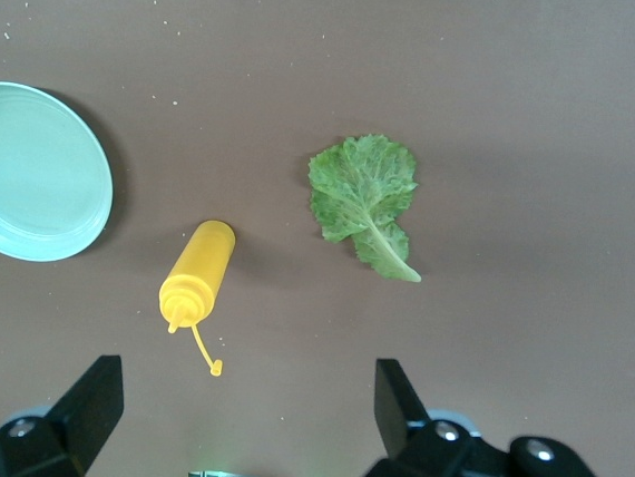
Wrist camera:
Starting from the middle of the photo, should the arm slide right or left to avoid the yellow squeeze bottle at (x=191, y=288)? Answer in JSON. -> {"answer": "right"}
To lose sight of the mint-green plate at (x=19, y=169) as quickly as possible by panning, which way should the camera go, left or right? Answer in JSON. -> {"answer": "right"}
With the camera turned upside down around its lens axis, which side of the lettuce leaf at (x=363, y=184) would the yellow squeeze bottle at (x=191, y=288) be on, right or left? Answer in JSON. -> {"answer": "right"}
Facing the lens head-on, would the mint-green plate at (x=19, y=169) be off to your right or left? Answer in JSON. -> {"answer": "right"}
